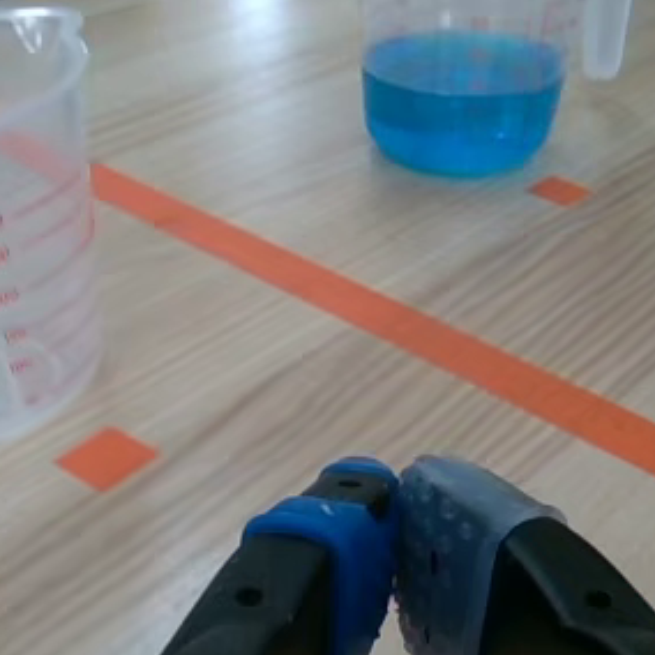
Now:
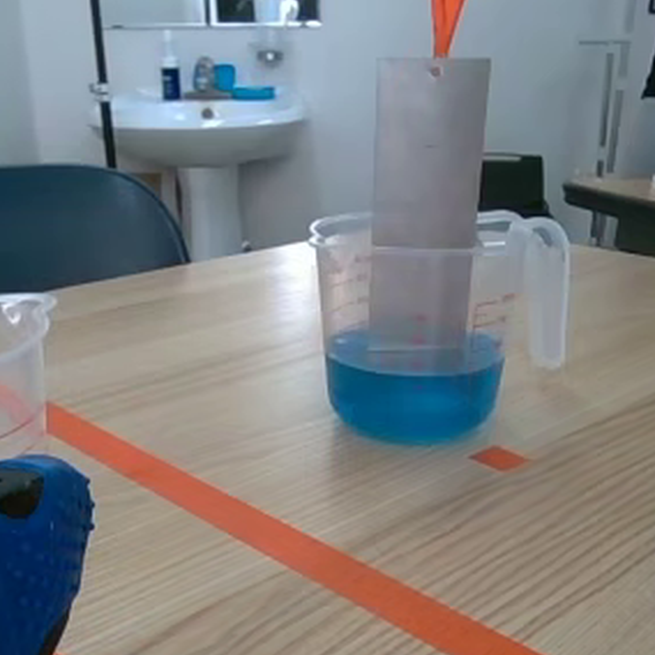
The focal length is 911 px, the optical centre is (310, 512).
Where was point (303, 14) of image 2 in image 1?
out of view
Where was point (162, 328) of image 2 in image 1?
[152, 41]
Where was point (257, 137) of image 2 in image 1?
out of view
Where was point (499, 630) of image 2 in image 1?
[590, 388]
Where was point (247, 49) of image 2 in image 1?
out of view
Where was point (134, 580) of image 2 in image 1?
[191, 346]
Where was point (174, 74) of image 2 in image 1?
out of view
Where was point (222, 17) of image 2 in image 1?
out of view
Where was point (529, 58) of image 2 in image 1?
out of view
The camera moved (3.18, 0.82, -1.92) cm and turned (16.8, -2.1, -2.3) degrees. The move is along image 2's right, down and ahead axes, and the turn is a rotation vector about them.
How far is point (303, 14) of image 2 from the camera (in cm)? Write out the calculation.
Same point in image 1: out of view, so can't triangulate
Depth ≈ 248.2 cm
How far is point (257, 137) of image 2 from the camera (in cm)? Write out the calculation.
Same point in image 1: out of view, so can't triangulate
Depth ≈ 231.1 cm
